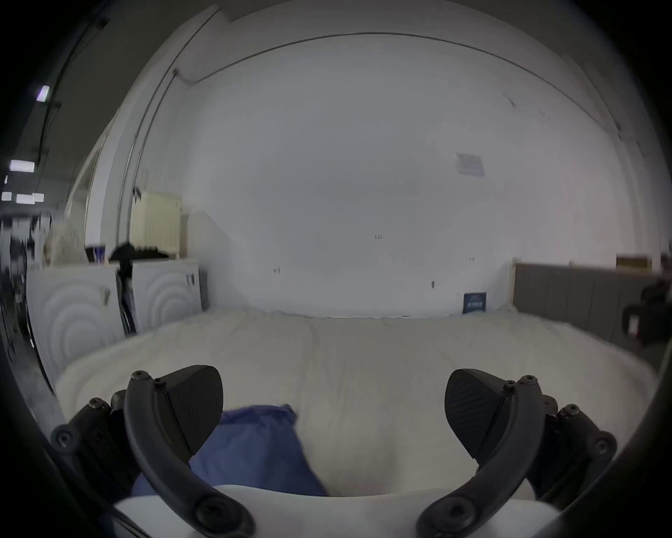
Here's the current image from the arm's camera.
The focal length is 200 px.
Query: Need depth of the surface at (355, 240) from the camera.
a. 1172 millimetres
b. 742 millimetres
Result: a.
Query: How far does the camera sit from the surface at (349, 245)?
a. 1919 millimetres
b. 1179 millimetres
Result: b.
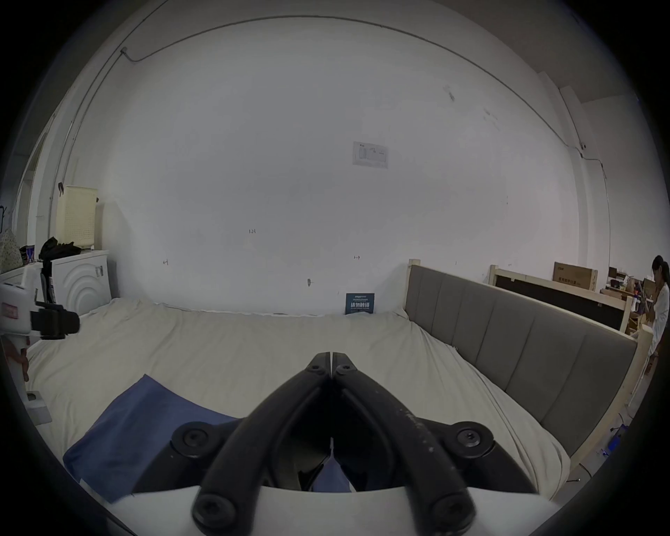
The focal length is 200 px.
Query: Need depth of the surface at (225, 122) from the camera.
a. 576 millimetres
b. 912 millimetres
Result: b.
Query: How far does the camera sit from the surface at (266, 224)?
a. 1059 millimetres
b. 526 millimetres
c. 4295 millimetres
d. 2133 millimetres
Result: a.
